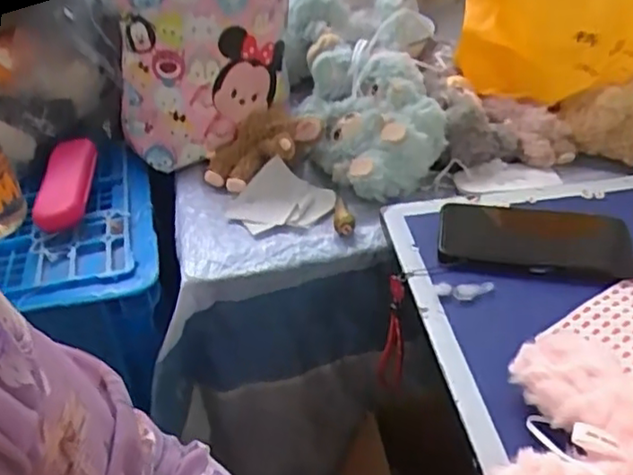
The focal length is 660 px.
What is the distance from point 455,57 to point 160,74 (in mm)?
346

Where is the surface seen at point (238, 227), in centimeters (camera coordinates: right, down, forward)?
(-7.7, -1.0, 64.5)

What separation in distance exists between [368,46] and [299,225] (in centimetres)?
26.1

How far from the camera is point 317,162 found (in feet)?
2.39

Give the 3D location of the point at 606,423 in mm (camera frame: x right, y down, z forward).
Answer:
(176, 113, 399)

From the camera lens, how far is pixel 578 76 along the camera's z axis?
722 mm

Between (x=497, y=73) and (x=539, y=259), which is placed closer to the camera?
(x=539, y=259)

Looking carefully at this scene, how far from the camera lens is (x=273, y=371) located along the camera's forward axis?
27.30 inches

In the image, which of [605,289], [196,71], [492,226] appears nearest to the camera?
[605,289]

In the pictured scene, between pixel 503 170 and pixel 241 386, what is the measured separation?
1.199 feet

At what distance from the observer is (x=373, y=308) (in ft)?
2.23

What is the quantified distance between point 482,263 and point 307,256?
0.538 feet

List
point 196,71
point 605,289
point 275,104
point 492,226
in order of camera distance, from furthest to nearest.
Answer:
point 275,104, point 196,71, point 492,226, point 605,289

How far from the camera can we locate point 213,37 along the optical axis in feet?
2.15

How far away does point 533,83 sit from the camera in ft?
2.48

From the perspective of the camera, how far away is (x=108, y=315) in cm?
61.7

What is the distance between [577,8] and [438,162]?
0.723 feet

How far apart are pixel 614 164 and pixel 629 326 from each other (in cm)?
25.0

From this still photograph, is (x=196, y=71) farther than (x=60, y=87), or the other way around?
(x=60, y=87)

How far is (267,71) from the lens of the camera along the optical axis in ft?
2.33

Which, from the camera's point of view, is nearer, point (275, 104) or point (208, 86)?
point (208, 86)

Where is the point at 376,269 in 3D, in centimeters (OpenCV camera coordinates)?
(5.8, 3.1, 63.4)

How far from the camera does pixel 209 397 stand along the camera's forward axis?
0.71 meters
